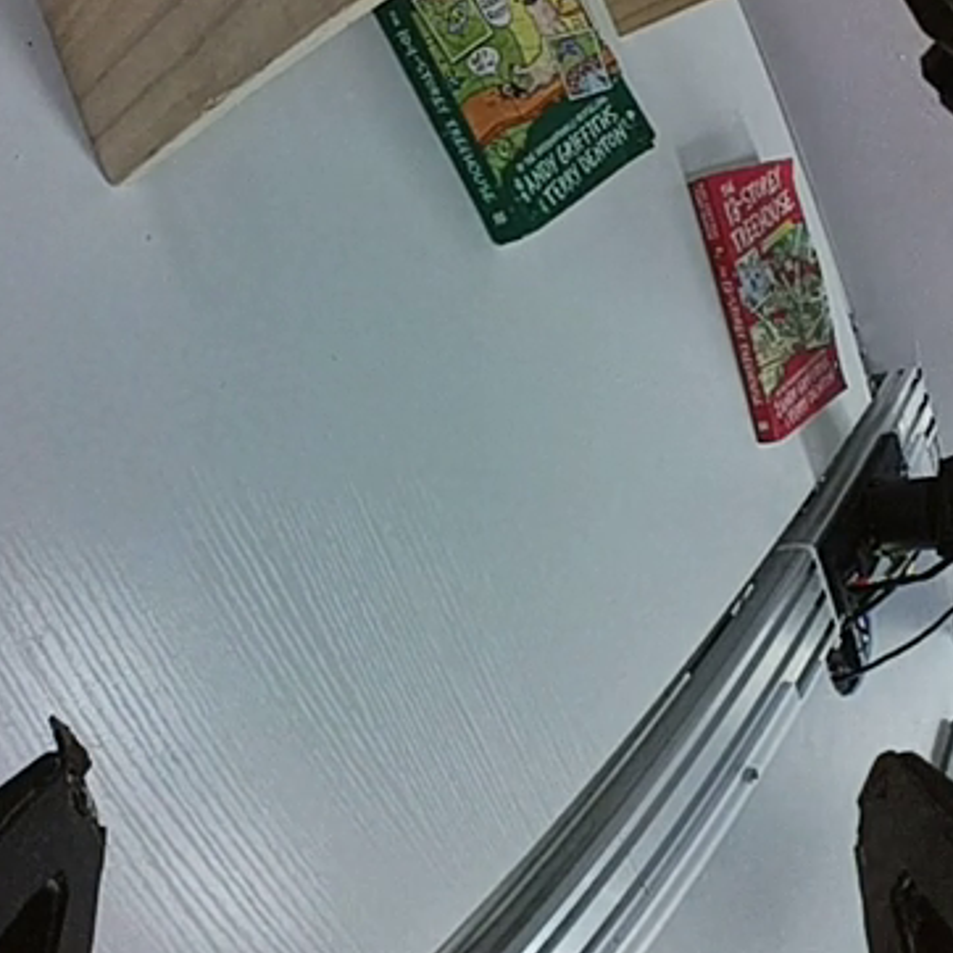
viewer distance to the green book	18.1 inches
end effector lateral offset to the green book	right 0.5 inches
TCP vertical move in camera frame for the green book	up
